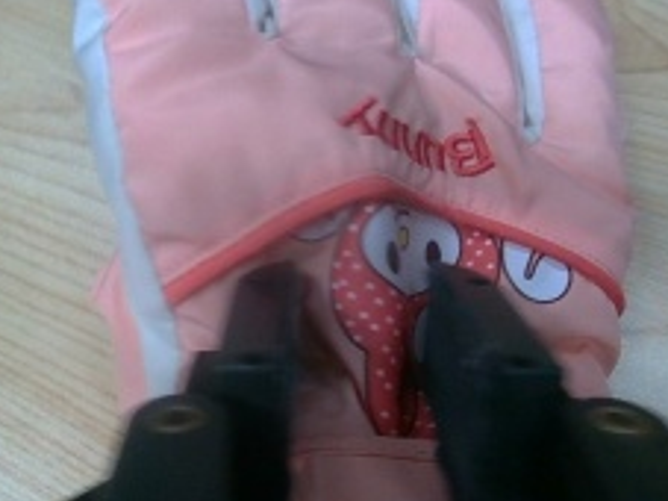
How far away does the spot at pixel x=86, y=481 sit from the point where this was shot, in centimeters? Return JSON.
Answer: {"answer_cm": 12.1}
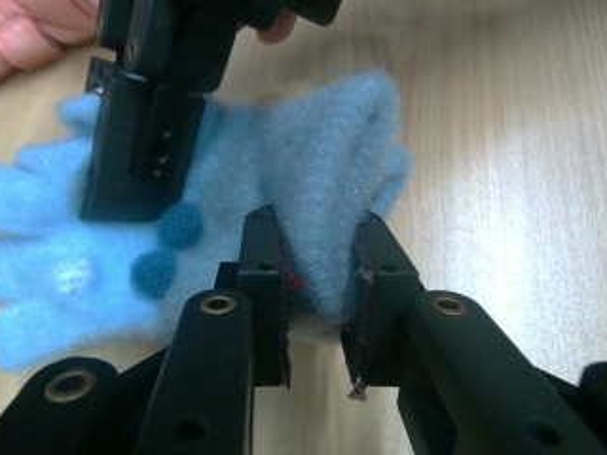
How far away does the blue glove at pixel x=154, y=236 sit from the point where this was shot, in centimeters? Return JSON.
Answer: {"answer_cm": 11.3}
